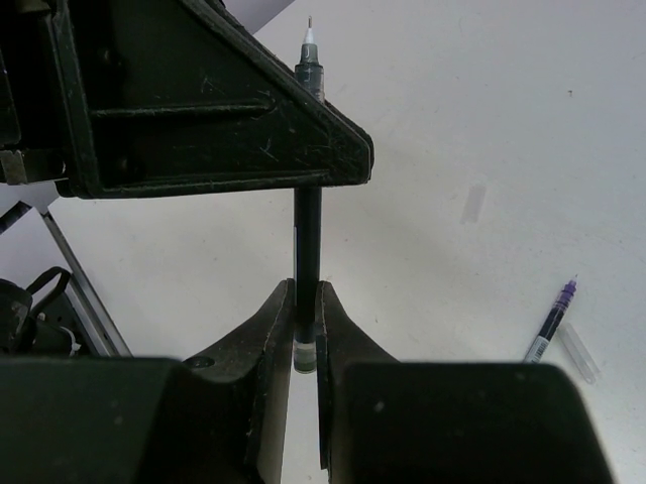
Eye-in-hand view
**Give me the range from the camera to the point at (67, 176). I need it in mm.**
The point at (67, 176) sits 115 millimetres from the camera.

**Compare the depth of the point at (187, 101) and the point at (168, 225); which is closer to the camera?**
In the comparison between the point at (187, 101) and the point at (168, 225), the closer to the camera is the point at (187, 101).

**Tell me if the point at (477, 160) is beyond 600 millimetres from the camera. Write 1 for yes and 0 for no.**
0

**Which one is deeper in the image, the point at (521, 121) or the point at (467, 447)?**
Comparing the point at (467, 447) with the point at (521, 121), the object at greater depth is the point at (521, 121).

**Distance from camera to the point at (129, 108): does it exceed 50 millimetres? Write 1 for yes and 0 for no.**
1

